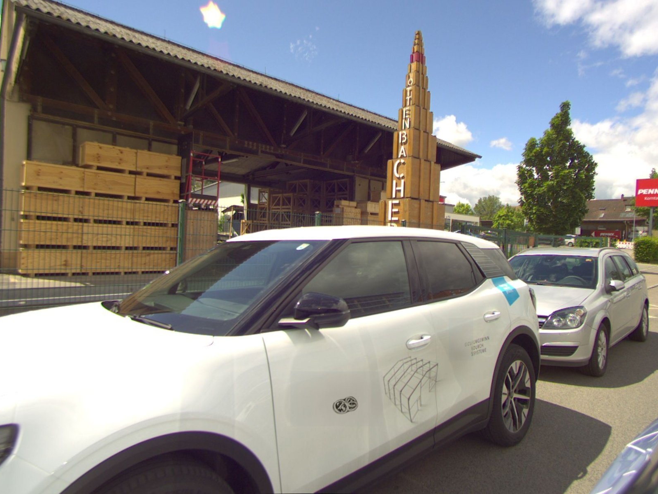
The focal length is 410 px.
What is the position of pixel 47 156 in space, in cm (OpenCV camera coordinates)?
(-782, -242, 1100)

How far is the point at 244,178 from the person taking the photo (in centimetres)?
2510

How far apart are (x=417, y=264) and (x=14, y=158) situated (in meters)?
12.1

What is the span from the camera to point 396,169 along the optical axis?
10.3 m

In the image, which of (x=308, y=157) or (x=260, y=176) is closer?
(x=308, y=157)

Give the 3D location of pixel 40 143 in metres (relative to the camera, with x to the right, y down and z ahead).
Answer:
(-7.93, -2.75, 10.88)

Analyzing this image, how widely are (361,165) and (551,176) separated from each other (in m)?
12.4

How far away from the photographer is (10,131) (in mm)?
10502

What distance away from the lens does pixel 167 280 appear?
2.48 meters

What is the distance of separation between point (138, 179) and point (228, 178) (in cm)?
1270

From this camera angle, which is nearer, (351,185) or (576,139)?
(351,185)

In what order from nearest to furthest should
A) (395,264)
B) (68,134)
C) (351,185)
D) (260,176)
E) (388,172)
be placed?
(395,264), (388,172), (68,134), (351,185), (260,176)

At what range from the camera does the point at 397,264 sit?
268 centimetres

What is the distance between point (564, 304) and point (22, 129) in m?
13.0

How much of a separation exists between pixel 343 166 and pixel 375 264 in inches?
649

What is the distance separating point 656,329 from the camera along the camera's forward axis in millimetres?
7572

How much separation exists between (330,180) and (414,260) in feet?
76.6

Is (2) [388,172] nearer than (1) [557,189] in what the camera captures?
Yes

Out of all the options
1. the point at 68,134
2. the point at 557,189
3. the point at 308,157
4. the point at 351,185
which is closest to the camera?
the point at 68,134

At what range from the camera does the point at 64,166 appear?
1057cm

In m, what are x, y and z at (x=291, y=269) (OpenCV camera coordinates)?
(-0.33, 0.19, 3.54)

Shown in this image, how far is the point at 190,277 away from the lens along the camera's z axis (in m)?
2.73

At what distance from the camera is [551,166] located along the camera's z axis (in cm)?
2477
